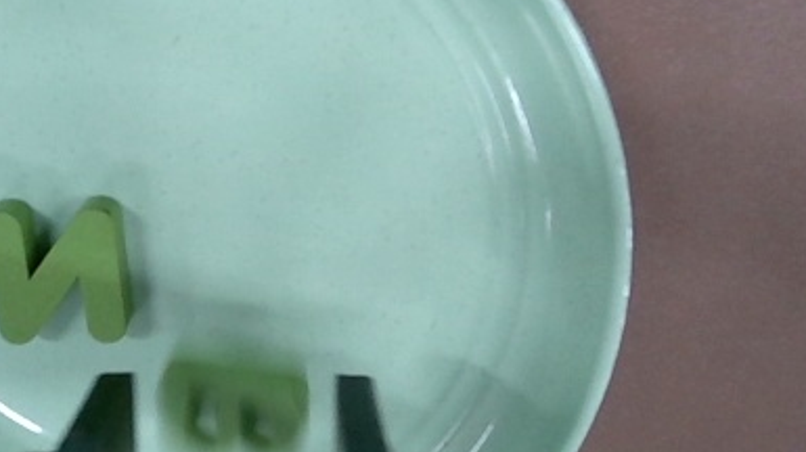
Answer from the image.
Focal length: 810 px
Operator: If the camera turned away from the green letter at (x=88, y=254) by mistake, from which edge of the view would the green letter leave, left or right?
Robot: left
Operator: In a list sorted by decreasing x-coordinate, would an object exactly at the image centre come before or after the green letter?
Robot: before
